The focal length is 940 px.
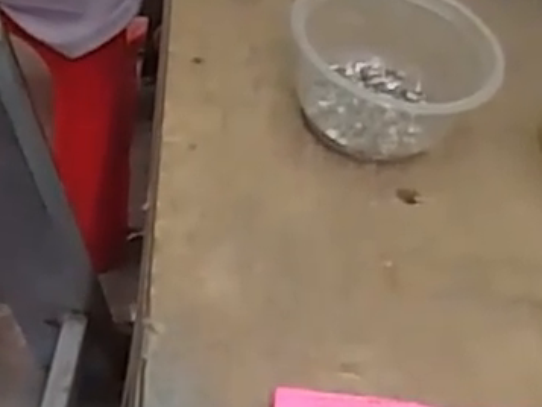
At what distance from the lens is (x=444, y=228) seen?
0.531 meters

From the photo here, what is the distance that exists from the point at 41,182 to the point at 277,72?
0.381 metres

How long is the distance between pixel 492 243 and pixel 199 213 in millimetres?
159

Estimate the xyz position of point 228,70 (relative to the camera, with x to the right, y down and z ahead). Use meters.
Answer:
(-0.026, -0.082, 0.579)

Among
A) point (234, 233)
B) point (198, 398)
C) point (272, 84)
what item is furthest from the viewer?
point (272, 84)

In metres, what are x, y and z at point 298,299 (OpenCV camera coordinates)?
(0.013, 0.047, 0.473)

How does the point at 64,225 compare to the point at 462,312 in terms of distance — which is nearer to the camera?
the point at 462,312

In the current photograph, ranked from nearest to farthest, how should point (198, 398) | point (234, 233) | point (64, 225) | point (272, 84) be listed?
point (198, 398) < point (234, 233) < point (272, 84) < point (64, 225)

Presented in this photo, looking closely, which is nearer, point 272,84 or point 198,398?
point 198,398

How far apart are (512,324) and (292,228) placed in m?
0.119

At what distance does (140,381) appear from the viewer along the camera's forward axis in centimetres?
43.6

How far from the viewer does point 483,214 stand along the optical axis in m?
0.542

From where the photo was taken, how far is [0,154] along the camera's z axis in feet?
2.792

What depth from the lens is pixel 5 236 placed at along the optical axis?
97.0 centimetres

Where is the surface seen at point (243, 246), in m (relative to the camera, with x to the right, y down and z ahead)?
(-0.015, 0.022, 0.490)

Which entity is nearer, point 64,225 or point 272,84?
point 272,84

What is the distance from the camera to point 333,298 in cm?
47.7

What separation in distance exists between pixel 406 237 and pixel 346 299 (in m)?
0.059

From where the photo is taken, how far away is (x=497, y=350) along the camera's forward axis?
0.486m

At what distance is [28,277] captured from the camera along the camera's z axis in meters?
1.018

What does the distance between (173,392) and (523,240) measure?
0.713 feet

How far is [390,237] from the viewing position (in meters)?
0.513

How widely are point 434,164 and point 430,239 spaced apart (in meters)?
0.051
